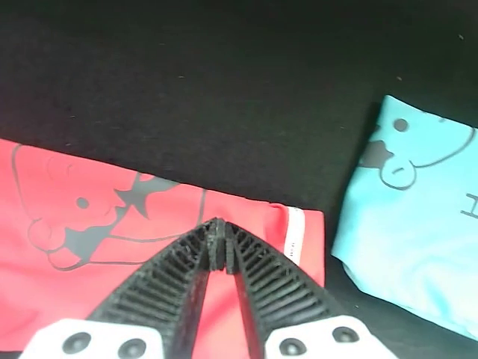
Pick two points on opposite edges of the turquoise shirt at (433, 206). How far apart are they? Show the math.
True span ≈ 14.6 cm
Edge pixels: (397, 305), (464, 125)
Apparent span = sqrt((464 - 397)^2 + (305 - 125)^2) = 192 px
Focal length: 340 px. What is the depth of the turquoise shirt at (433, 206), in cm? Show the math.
Depth = focal length * true span / apparent span = 340 * 14.6 / 192 = 25.9 cm
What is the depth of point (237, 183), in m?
0.268
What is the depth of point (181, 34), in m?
0.271
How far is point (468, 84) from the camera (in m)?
0.279
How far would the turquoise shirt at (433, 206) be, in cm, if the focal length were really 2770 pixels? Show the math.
Depth = focal length * true span / apparent span = 2770 * 14.6 / 192 = 210.6 cm
